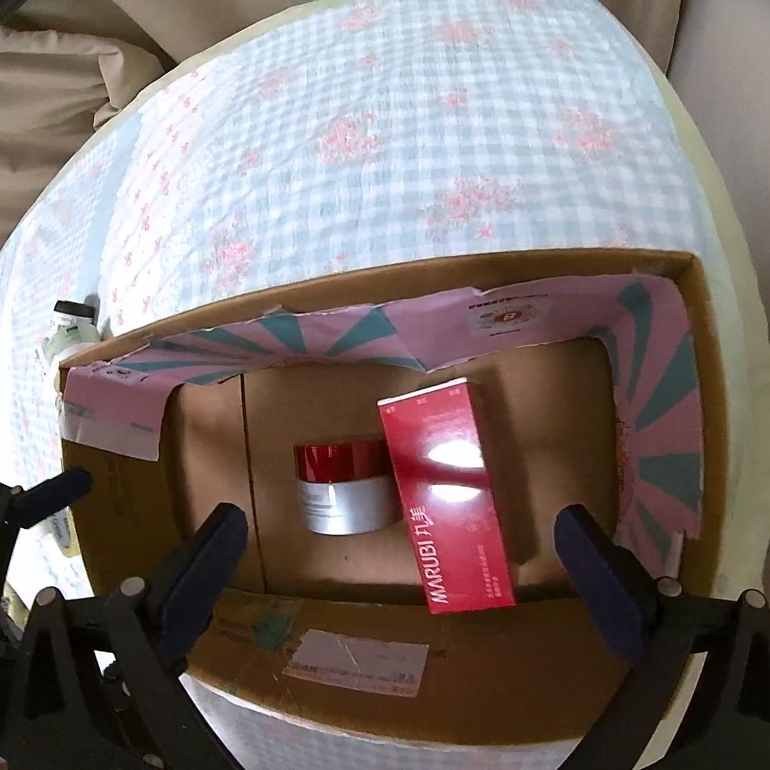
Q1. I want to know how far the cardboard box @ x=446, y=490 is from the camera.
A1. 14.5 cm

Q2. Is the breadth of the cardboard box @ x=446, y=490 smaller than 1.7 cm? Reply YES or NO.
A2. NO

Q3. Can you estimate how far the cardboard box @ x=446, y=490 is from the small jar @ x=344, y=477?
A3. 4.4 cm

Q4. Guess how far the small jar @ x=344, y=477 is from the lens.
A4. 15.3 cm

